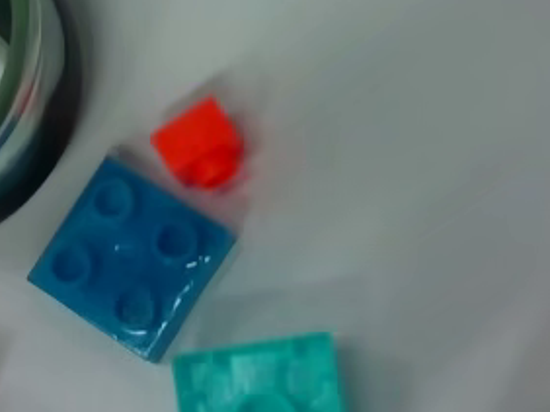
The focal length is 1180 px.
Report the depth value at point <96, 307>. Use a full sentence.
In camera coordinates, point <96, 307> has a depth of 23.9 cm.
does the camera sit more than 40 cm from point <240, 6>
Nope
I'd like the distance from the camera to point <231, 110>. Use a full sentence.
The estimated depth of point <231, 110> from the camera is 25.3 cm.
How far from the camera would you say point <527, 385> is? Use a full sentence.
The range from the camera to point <527, 385> is 23.5 cm.
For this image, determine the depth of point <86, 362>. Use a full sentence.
Point <86, 362> lies at roughly 24.7 cm from the camera.
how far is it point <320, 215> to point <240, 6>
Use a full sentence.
The straight-line distance between point <320, 215> and point <240, 6> is 5.0 cm.
